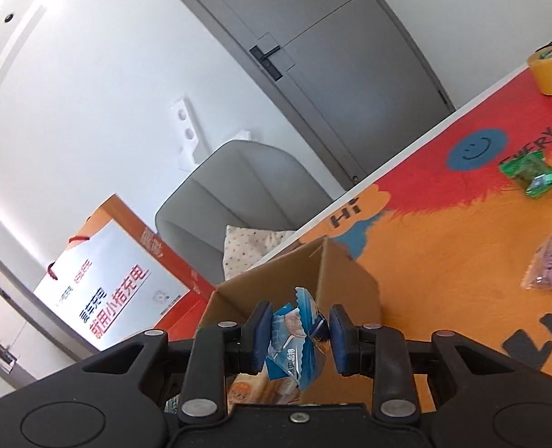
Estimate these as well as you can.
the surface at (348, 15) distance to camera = 1.61 meters
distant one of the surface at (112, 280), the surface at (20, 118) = The surface at (20, 118)
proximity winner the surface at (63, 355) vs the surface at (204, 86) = The surface at (204, 86)
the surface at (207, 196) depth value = 1.02 meters
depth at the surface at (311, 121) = 1.89 meters
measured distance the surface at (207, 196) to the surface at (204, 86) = 1.06 meters
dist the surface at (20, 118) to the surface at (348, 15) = 2.24 meters
